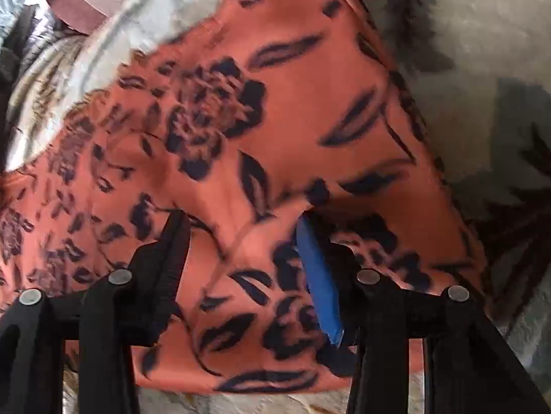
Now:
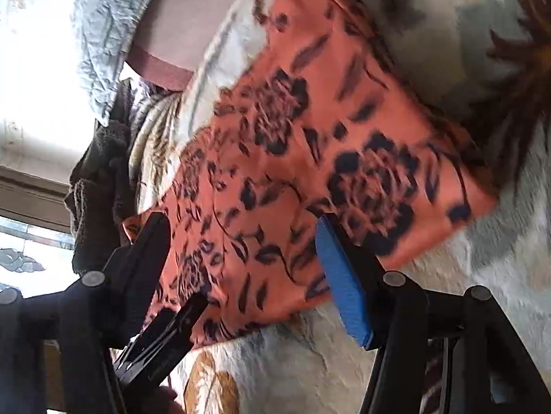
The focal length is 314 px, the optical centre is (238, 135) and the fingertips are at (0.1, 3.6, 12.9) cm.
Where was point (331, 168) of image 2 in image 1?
[284, 234]
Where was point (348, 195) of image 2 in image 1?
[302, 280]
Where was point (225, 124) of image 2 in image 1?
[128, 102]
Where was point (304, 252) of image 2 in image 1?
[224, 329]
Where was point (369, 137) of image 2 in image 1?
[362, 218]
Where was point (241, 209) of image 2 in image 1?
[130, 233]
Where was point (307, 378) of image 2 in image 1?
out of view
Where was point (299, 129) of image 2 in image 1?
[234, 152]
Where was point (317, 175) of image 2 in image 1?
[253, 234]
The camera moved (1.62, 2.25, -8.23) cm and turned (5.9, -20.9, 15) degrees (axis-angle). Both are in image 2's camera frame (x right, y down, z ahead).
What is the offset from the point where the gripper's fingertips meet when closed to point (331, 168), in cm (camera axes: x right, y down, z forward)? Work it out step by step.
Same point in image 1: (284, 234)
Lens distortion: small
Corrected for the turn = (284, 234) rotated by (-5.9, 20.9, -15) degrees = (453, 254)
Shift in x = 453 - 331 = 122 px
Pixels from centre = 453 - 238 = 215 px
Depth = (focal length · move right - pixels from centre · move ahead) / shift = (314 · 1.62 - 215 · (-8.23)) / 122 = (508.68 - (-1769.45)) / 122 = 2278.13 / 122 = 18.7 cm
Right of the camera ≈ 5.7 cm
Down from the camera ≈ 2.0 cm
Offset = (right, down, depth) - fingertips = (5.7, 2.0, 18.7) - (0.1, 3.6, 12.9) = (5.6, -1.6, 5.8) cm
If I closed now, would that point be between the fingertips? no
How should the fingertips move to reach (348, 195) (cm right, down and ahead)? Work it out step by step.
Same point in image 1: (302, 280)
Lens distortion: significant, but it mostly cancels in the depth
Corrected for the turn = (302, 280) rotated by (-5.9, 20.9, -15) degrees = (498, 310)
Shift in x = 498 - 348 = 150 px
Pixels from centre = 498 - 238 = 260 px
Depth = (focal length · move right - pixels from centre · move ahead) / shift = (314 · 1.62 - 260 · (-8.23)) / 150 = (508.68 - (-2139.8)) / 150 = 2648.48 / 150 = 17.7 cm
Right of the camera ≈ 6.6 cm
Down from the camera ≈ 3.6 cm
Offset = (right, down, depth) - fingertips = (6.6, 3.6, 17.7) - (0.1, 3.6, 12.9) = (6.5, 0.0, 4.8) cm
If I closed now, would that point be between the fingertips? no
